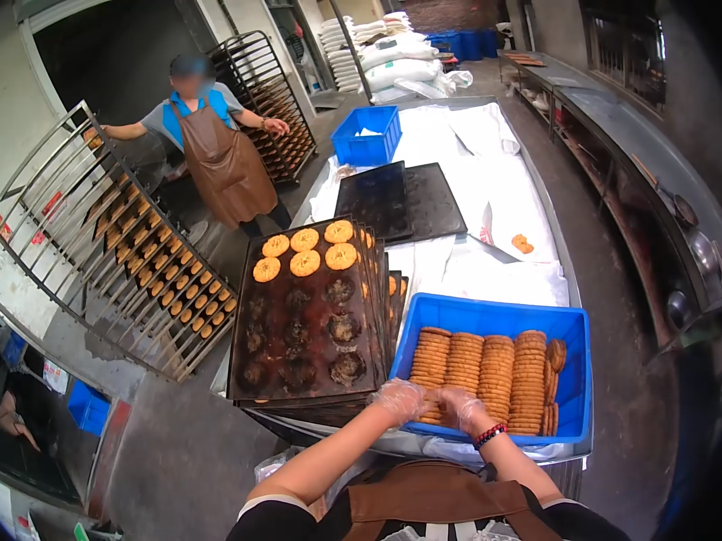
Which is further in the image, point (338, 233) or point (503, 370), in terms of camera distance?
point (338, 233)

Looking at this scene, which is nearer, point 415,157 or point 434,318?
point 434,318

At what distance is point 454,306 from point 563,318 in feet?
1.105

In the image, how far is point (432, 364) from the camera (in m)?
0.732

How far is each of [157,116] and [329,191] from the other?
3.751ft

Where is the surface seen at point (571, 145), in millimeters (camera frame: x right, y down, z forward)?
(2156, -1204, 1976)

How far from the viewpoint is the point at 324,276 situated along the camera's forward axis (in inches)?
32.94

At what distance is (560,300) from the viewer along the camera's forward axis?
0.804 metres

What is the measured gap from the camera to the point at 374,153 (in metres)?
1.543

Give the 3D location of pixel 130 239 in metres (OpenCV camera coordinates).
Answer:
(-1.239, -0.154, 1.114)

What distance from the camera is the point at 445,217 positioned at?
1.202 metres

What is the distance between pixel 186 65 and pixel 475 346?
1.908 meters

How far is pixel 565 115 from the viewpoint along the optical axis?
1.900 m

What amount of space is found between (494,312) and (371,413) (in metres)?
0.440

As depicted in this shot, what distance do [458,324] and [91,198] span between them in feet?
6.504

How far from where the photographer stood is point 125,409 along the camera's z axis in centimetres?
136.7

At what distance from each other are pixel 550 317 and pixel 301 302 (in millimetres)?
726

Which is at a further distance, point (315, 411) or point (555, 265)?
point (555, 265)

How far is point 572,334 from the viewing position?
596 millimetres

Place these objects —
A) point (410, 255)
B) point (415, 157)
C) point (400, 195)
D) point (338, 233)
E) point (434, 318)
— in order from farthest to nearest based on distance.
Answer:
point (415, 157), point (400, 195), point (410, 255), point (338, 233), point (434, 318)

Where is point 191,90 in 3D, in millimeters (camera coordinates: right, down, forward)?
(-914, -996, 1073)

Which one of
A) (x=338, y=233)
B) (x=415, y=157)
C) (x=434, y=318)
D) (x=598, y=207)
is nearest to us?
(x=434, y=318)

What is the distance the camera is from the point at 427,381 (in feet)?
2.309
